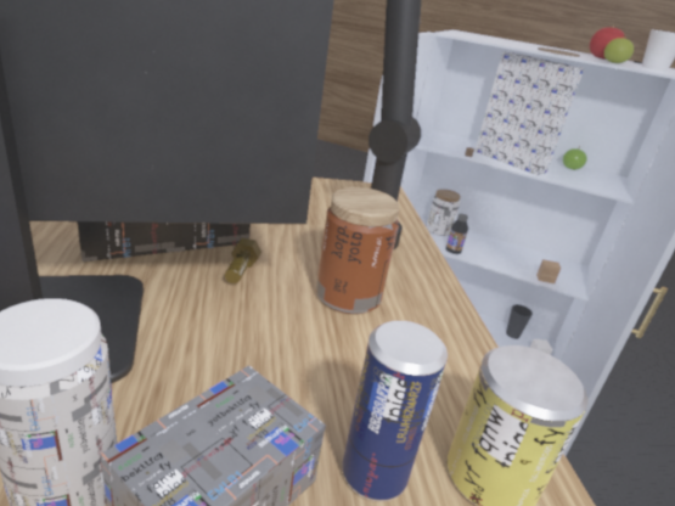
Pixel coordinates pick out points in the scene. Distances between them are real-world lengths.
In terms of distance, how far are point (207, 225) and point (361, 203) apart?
0.224 meters

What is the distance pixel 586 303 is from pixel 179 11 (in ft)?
4.459

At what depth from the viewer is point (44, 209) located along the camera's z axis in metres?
0.428

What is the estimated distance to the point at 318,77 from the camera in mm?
429

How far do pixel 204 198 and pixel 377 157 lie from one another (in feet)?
0.920

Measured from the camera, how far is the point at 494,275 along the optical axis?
5.722 feet

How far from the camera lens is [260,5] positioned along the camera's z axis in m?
0.391

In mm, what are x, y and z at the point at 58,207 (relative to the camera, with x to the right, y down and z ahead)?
(-240, -39, 430)

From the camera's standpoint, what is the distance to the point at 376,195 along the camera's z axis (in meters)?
0.568

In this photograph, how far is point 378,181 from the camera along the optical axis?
2.256 ft

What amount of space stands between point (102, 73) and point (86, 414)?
25.4 cm

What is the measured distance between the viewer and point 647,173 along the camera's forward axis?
1.231 m

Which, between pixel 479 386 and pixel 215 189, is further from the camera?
pixel 215 189

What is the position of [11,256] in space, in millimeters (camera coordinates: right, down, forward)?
(-271, 2, 414)

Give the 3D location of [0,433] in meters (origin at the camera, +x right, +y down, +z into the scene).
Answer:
(-0.189, 0.101, 0.280)

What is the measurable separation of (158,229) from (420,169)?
117.5 cm

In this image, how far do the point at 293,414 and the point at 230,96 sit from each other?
0.259 metres

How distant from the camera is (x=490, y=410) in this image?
0.352m

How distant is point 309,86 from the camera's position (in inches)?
16.98
